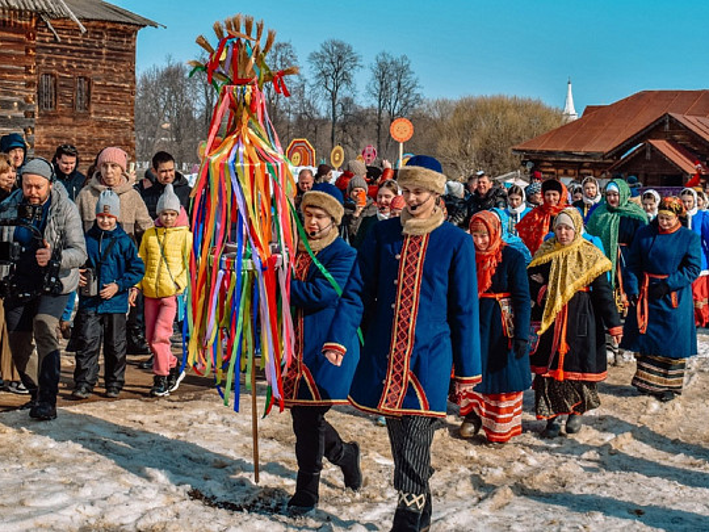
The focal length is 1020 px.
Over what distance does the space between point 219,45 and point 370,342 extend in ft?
5.79

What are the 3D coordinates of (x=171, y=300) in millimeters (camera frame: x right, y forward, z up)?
(-1374, 7646, -256)

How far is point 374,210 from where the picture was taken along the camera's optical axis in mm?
10487

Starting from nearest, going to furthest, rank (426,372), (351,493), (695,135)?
(426,372) → (351,493) → (695,135)

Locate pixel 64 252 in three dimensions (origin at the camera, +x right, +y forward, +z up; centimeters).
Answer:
(-182, 638, 8)

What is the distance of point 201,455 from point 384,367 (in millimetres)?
1770

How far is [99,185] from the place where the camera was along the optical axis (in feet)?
26.5

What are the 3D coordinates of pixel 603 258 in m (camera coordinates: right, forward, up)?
(1.79, 7.41, 0.06)

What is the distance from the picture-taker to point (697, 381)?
30.7 ft

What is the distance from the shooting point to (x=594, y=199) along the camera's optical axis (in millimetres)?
12324

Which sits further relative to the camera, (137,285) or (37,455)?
(137,285)

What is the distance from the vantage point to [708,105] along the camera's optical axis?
40.8 metres

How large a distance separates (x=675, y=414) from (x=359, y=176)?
4791 mm

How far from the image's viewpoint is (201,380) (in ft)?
27.7

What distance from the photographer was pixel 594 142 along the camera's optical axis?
38.8 m

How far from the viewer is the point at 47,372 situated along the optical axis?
6.47m

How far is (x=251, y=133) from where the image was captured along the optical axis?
5404 millimetres

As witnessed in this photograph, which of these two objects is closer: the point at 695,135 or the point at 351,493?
the point at 351,493

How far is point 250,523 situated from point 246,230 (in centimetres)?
149

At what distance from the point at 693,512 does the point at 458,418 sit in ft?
7.27

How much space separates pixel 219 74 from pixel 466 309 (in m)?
1.82

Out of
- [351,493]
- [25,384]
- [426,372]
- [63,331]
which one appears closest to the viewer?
[426,372]

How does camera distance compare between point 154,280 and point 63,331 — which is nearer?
point 154,280
